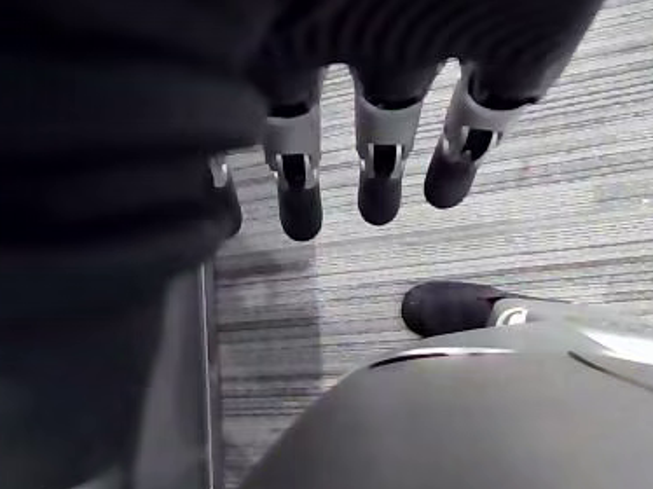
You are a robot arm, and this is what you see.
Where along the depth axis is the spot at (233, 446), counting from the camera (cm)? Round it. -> 66 centimetres
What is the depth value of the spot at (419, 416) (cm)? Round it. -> 11 centimetres
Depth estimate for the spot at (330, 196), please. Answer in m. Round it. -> 0.72 metres
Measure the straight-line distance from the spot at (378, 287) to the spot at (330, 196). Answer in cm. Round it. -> 14 centimetres
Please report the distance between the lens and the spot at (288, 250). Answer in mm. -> 719 millimetres
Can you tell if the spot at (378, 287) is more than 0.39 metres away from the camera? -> Yes
